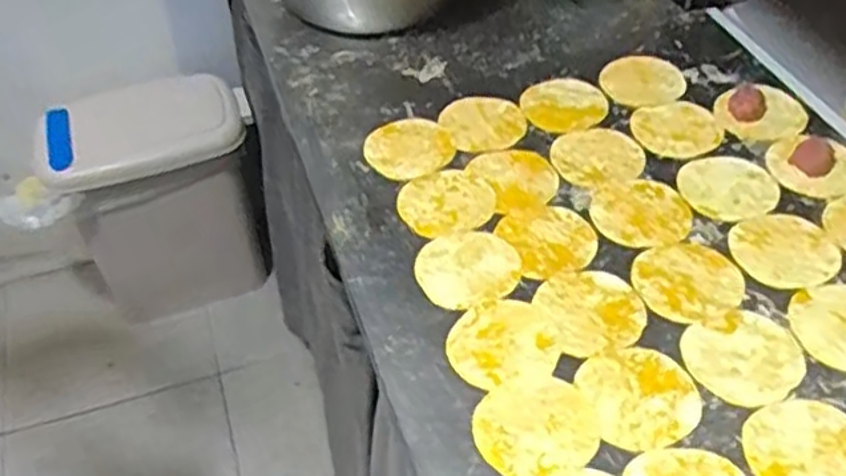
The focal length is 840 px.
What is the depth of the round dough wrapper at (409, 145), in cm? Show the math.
Endpoints: (365, 160), (449, 135)
True size ≈ 8.4 cm
Apparent size = √((449 − 365)² + (160 − 135)²) = 88 px
Distance from the camera = focal length × true size ÷ apparent size = 840 × 8.4 ÷ 88 = 80.2 cm
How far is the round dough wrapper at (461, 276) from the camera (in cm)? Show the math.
Endpoints: (413, 269), (521, 269)
True size ≈ 9.0 cm
Apparent size = 521 − 413 = 108 px
Distance from the camera = focal length × true size ÷ apparent size = 840 × 9.0 ÷ 108 = 70.0 cm
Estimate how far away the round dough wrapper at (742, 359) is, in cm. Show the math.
Endpoints: (682, 359), (805, 359)
True size ≈ 9.1 cm
Apparent size = 805 − 682 = 123 px
Distance from the camera = focal length × true size ÷ apparent size = 840 × 9.1 ÷ 123 = 62.1 cm
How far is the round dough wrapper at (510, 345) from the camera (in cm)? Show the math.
Endpoints: (445, 349), (561, 349)
True size ≈ 8.8 cm
Apparent size = 561 − 445 = 116 px
Distance from the camera = focal length × true size ÷ apparent size = 840 × 8.8 ÷ 116 = 63.7 cm
